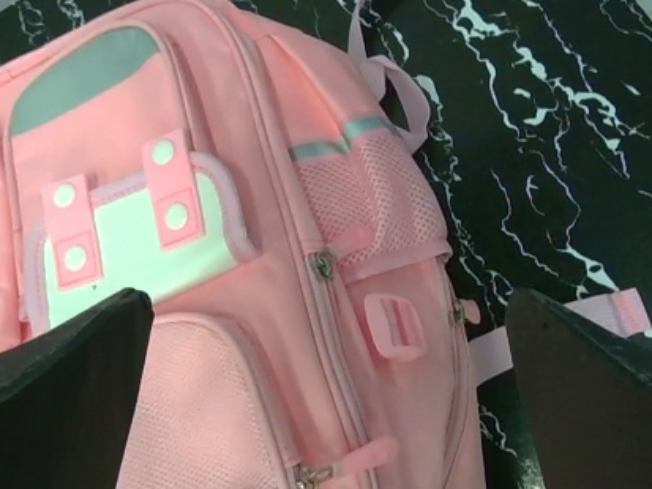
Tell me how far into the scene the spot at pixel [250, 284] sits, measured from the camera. approx. 27.9 cm
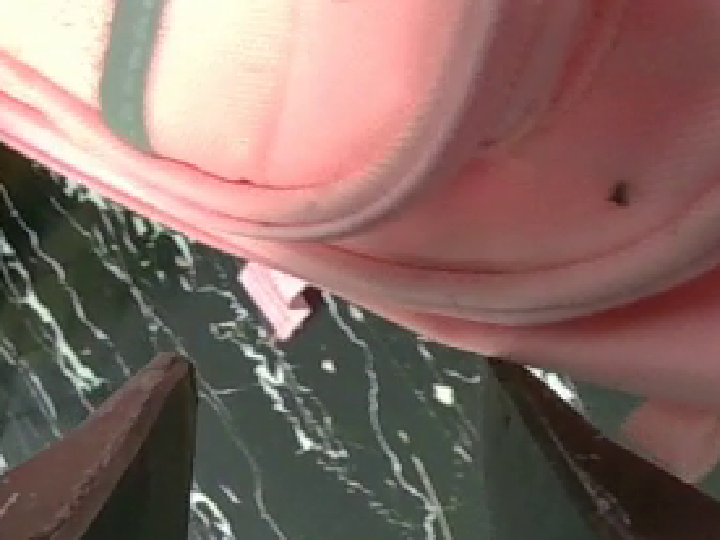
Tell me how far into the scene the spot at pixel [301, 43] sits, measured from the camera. approx. 12.2 cm
